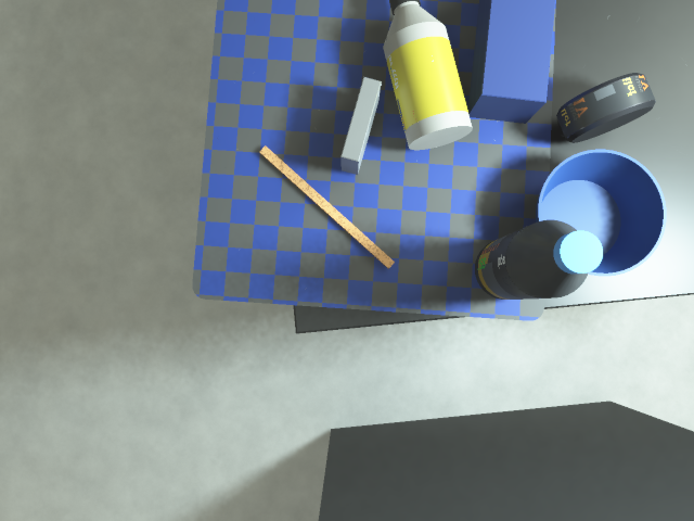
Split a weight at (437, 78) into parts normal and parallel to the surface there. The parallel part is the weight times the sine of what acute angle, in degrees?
8
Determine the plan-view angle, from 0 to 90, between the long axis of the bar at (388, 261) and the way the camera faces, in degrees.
47
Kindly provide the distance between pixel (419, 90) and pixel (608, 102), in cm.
17.3
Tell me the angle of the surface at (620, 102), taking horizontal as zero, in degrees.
9
